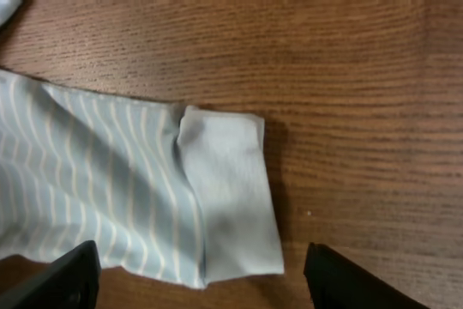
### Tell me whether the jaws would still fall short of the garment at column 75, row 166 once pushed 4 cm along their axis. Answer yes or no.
Yes.

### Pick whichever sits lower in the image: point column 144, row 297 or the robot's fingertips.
Point column 144, row 297.

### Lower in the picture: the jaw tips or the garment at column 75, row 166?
The jaw tips.

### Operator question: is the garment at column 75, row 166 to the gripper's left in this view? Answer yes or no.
Yes.

